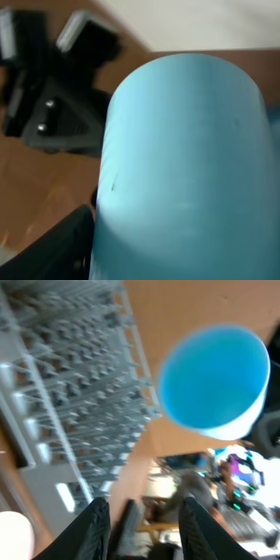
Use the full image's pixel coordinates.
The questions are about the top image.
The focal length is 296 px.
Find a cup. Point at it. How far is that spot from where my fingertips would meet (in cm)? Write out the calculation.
Where the fingertips would meet: pixel (184, 229), depth ≈ 9.5 cm
Cup: pixel (188, 158), depth ≈ 8.2 cm
Ahead = object depth − fingertip depth = 8.2 − 9.5 = -1.3 cm
Right of the fingertips ≈ 0.1 cm
Down from the fingertips ≈ -2.4 cm
Distance = √(ahead² + right² + down²) = √((-1.3)² + 0.1² + (-2.4)²) = 2.7 cm
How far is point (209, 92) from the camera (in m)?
0.096
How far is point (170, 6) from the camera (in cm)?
72.1
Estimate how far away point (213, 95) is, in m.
0.096
